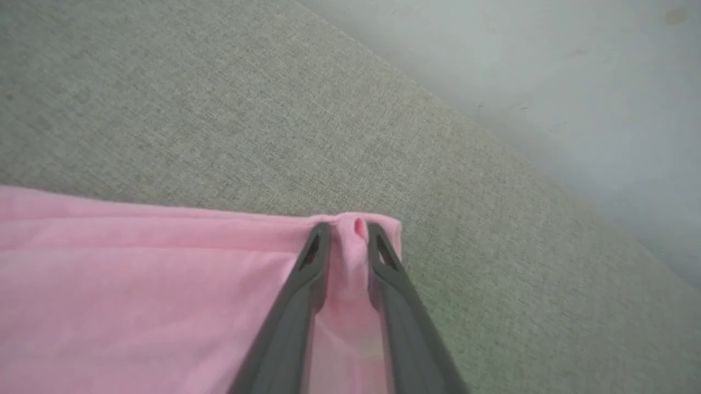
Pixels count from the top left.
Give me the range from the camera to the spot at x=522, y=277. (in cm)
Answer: about 13.3 cm
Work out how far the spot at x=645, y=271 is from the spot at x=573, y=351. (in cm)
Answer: about 9.3 cm
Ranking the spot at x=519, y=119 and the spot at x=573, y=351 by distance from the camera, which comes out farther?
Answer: the spot at x=519, y=119
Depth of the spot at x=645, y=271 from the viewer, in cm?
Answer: about 16.3 cm
